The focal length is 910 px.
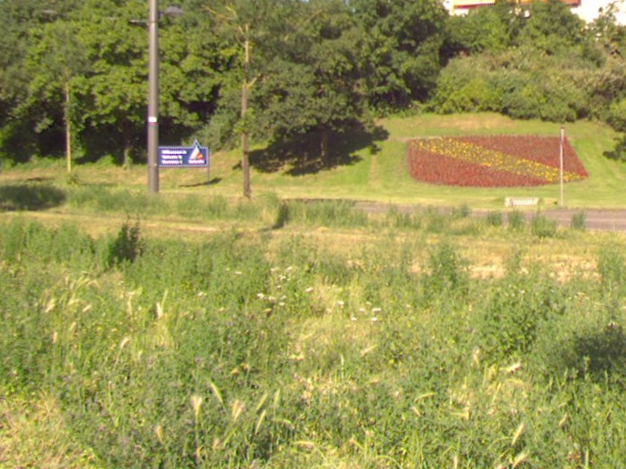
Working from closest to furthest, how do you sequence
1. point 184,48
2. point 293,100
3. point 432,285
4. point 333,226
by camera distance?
point 432,285 → point 333,226 → point 293,100 → point 184,48

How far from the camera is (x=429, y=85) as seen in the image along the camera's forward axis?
52.5 meters

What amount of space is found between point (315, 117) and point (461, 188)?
25.1ft

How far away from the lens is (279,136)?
54163 millimetres

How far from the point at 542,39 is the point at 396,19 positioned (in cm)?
1223

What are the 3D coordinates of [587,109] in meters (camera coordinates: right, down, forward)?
(16.02, -7.05, 51.31)

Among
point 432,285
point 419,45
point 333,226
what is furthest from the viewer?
point 419,45

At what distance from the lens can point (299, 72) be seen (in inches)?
1733

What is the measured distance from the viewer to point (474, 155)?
47.2 meters

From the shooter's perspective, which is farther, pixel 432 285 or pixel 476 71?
pixel 476 71

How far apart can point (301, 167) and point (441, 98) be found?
32.3ft

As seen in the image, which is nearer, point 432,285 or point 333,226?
point 432,285

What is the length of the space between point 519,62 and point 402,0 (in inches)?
337

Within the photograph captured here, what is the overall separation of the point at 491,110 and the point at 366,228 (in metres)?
36.1

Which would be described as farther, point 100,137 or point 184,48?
point 100,137

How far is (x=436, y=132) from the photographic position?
169 ft

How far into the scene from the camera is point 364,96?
54.2 m

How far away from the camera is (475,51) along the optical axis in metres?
57.1

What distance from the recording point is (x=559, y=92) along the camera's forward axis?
51.0m

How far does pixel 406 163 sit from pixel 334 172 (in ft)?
12.3

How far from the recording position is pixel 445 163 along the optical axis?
46.3 metres

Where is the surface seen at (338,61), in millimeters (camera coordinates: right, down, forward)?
(1228, -8070, 43372)

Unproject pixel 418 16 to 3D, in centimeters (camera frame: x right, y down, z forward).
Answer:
(599, -1209, 5097)
